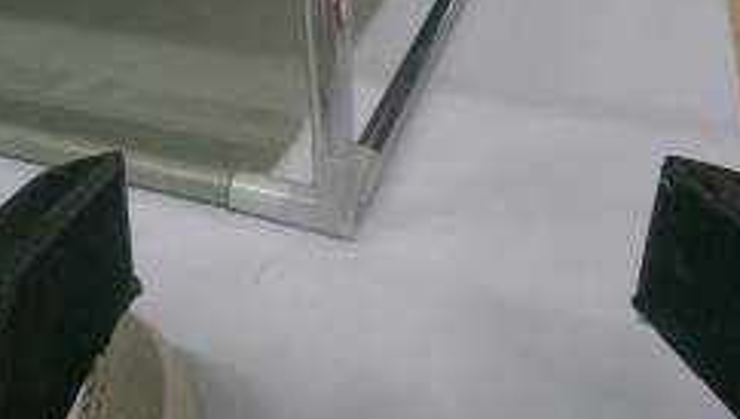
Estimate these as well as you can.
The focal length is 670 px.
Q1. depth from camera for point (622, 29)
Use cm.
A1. Roughly 25.7 cm.

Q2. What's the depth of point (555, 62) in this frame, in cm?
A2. Approximately 24.0 cm.

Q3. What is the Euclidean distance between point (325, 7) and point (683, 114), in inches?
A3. Approximately 5.3 in.

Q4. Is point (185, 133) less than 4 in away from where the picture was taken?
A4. no

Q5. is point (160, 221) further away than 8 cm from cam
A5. yes

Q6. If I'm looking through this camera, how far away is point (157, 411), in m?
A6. The depth is 0.121 m.

